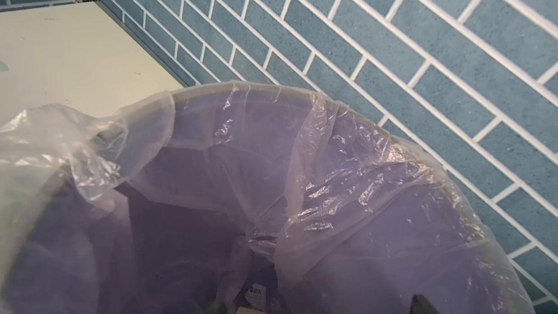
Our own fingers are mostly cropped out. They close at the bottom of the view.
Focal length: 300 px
Input: left or right of the gripper, the bin near (x=101, y=224)?
(A) left (B) right
Output: A
Input: Question for the scene: gripper goes 0.07 meters ahead in its facing direction — is the bin near (x=101, y=224) still beyond it?
(A) No (B) Yes
Output: A
